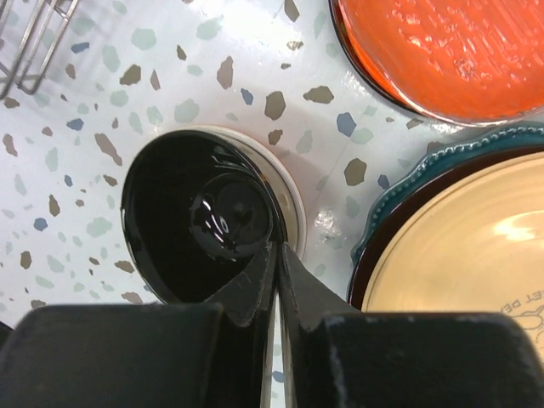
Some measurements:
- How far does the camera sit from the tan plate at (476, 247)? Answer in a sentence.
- That's 18.0 centimeters.
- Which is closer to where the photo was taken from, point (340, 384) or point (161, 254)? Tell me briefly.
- point (340, 384)
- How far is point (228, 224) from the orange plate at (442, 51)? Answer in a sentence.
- The distance is about 16.3 centimeters.
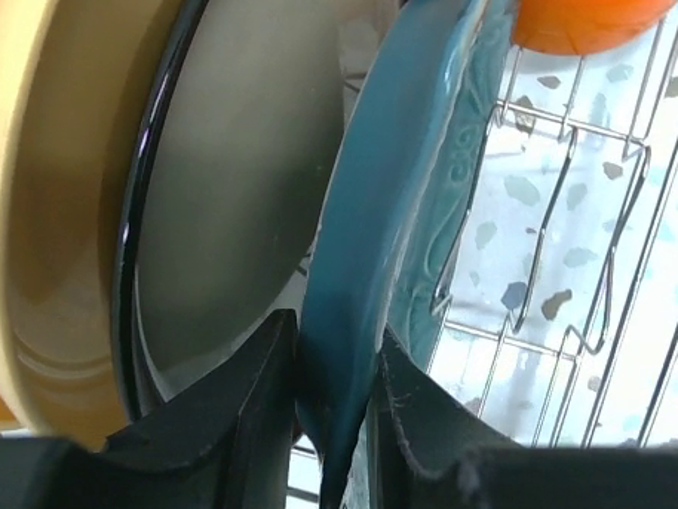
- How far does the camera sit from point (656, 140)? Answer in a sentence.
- That's 28.6 centimeters.
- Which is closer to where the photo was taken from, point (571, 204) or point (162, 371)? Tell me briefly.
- point (162, 371)
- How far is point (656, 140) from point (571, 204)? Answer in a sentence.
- The distance is about 5.4 centimeters.
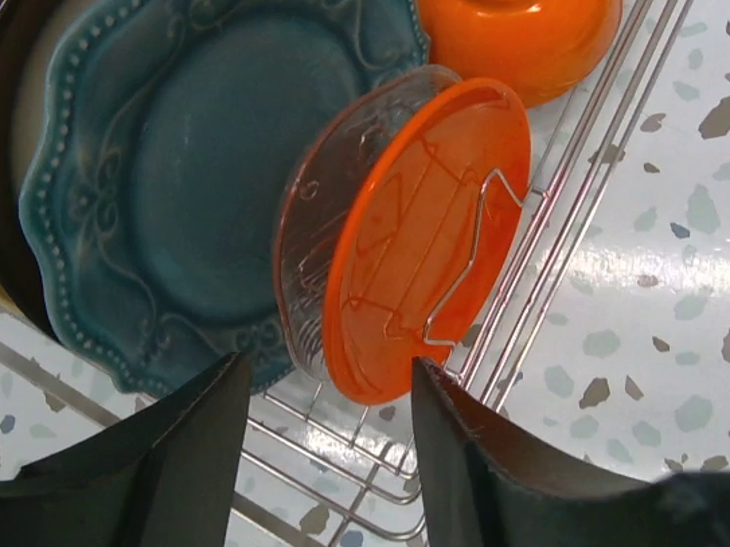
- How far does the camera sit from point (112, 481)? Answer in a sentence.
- That's 6.4 centimeters.
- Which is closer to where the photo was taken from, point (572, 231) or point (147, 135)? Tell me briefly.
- point (147, 135)
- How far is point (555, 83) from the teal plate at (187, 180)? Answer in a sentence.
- The distance is about 18.7 centimeters.
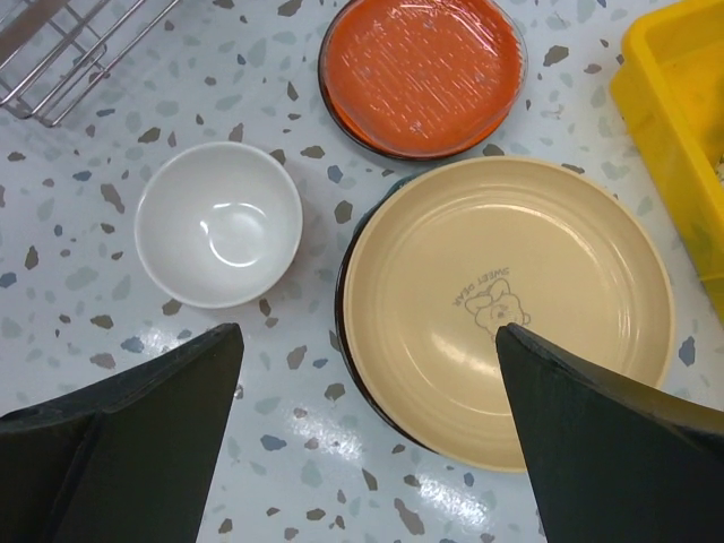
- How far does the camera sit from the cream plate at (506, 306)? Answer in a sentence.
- That's 29.7 centimeters.
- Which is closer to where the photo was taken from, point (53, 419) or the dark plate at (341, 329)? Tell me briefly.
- point (53, 419)
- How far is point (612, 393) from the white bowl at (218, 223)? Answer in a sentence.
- The distance is about 32.9 centimeters.
